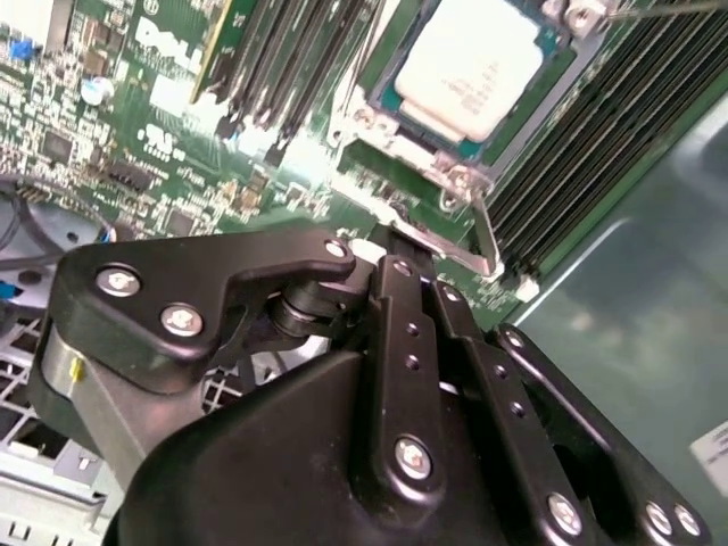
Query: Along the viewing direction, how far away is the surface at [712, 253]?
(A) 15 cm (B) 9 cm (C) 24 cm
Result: A
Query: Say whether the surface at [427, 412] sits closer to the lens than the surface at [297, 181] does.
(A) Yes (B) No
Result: A
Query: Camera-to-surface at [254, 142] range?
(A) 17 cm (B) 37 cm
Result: A
